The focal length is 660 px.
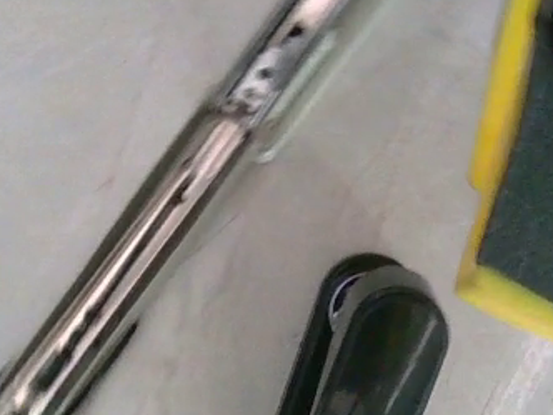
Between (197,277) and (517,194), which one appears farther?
(197,277)

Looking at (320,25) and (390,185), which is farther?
(390,185)

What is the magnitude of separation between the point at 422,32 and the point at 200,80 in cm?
8.6

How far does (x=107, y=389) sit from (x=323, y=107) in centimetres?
13.0

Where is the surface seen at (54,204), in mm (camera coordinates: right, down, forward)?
(-81, -1, 238)

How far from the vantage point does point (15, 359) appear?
8.25 inches

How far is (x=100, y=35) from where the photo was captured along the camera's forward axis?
0.806 feet

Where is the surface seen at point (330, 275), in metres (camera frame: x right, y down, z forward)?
(0.020, 0.025, 0.239)

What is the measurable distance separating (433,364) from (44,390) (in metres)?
0.122

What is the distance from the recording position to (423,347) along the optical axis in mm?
172

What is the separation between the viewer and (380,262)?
0.240 meters

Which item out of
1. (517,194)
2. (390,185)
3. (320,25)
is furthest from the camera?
(390,185)

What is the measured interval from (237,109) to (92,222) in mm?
69

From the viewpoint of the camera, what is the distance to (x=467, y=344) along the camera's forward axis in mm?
239

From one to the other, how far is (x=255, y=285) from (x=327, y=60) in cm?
8.8

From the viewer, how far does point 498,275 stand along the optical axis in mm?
104

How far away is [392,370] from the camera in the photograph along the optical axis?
17.2 cm

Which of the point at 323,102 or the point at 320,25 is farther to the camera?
the point at 323,102

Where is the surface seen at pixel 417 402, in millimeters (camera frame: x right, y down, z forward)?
(38, 53, 175)

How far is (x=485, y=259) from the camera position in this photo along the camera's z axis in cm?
10.2

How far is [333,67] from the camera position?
0.248 meters

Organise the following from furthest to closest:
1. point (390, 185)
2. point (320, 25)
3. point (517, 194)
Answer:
1. point (390, 185)
2. point (320, 25)
3. point (517, 194)
